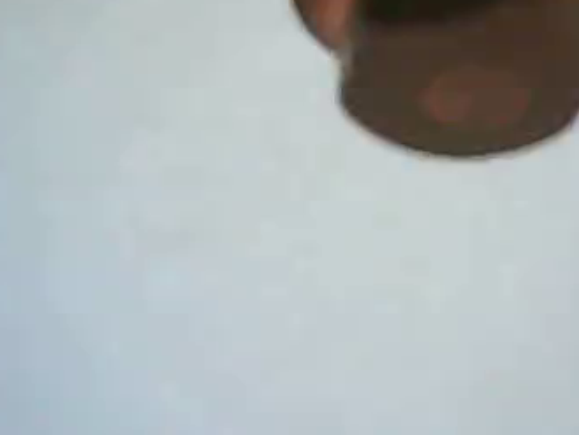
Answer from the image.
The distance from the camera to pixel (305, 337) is 10.5 inches.
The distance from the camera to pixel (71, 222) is 9.3 inches.
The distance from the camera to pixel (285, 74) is 8.8 inches.
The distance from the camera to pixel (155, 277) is 9.8 inches.
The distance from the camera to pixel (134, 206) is 9.4 inches.
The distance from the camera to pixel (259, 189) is 9.4 inches.
